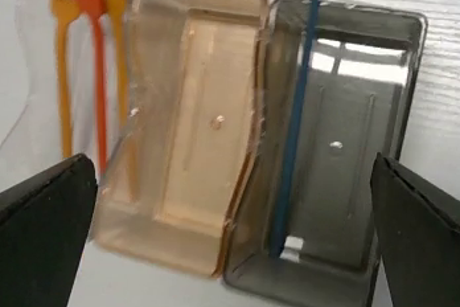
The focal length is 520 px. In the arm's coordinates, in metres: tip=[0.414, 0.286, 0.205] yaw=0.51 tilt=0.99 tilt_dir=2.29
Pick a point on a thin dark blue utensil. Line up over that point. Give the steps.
Thin dark blue utensil: at (290, 151)
Going straight down, the gripper lands at: (333, 158)
Error right in the image ≈ -0.028 m
Error up in the image ≈ 0.004 m
Image right, in the arm's axes = (cos(yaw), sin(yaw)) = (cos(0.51), sin(0.51)) = (0.873, 0.488)
Image up, in the arm's axes = (-sin(yaw), cos(yaw)) = (-0.488, 0.873)
Move = error right × image right + error up × image up = -0.028 × (0.873, 0.488) + 0.004 × (-0.488, 0.873) = (-0.026, -0.010) m
New position = tip + move = (0.414, 0.286) + (-0.026, -0.010) = (0.388, 0.276) m
Length of the move = √((-0.026)² + (-0.010)²) = 0.028 m
Lined up to begin with (within 0.02 m)? 0.028 ≥ 0.02, so no
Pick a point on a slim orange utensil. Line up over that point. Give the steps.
Slim orange utensil: at (64, 5)
Going straight down, the gripper lands at: (333, 158)
Error right in the image ≈ -0.156 m
Error up in the image ≈ 0.093 m
Image right, in the arm's axes = (cos(yaw), sin(yaw)) = (cos(0.51), sin(0.51)) = (0.873, 0.488)
Image up, in the arm's axes = (-sin(yaw), cos(yaw)) = (-0.488, 0.873)
Move = error right × image right + error up × image up = -0.156 × (0.873, 0.488) + 0.093 × (-0.488, 0.873) = (-0.182, 0.005) m
New position = tip + move = (0.414, 0.286) + (-0.182, 0.005) = (0.232, 0.291) m
Length of the move = √((-0.182)² + 0.005²) = 0.182 m
Lined up to begin with (within 0.02 m)? 0.182 ≥ 0.02, so no
